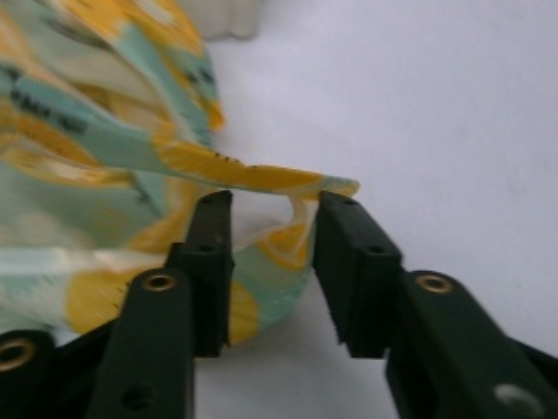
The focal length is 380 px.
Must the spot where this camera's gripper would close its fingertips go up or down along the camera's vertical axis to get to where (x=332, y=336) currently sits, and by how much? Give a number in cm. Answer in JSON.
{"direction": "down", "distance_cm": 3.4}

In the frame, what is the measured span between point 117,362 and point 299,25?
0.19m

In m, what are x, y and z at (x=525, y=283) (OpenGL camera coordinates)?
(0.083, -0.025, -0.137)

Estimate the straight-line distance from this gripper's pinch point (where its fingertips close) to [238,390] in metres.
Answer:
0.05

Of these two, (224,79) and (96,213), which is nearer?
(96,213)

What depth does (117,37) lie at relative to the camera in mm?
112

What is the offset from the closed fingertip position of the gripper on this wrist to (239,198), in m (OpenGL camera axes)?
(-0.012, 0.011, -0.027)

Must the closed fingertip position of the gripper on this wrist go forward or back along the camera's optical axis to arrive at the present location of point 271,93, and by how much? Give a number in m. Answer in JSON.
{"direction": "forward", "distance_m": 0.061}

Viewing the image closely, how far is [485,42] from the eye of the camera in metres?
0.20

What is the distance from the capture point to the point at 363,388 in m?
0.12

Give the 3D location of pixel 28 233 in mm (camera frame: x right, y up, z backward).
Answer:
(-79, -8, -113)

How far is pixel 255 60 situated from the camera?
18.4cm

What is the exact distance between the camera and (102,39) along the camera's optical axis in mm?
110

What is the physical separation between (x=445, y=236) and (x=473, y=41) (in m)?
0.11

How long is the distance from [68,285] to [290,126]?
10.9cm

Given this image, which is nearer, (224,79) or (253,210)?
(253,210)

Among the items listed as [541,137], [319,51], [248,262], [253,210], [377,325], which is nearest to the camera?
[377,325]

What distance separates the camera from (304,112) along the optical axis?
0.555ft

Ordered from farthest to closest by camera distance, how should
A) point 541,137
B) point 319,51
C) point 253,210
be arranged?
point 319,51, point 541,137, point 253,210

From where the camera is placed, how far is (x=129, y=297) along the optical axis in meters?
0.06

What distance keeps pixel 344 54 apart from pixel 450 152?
7.0 cm

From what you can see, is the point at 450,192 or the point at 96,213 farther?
the point at 450,192

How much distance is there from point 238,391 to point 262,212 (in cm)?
5.9

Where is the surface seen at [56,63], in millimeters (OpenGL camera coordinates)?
(-69, 45, -110)

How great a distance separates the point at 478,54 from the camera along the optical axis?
0.19 m

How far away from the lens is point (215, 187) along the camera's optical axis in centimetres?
10.6

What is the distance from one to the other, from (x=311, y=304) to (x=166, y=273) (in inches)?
2.30
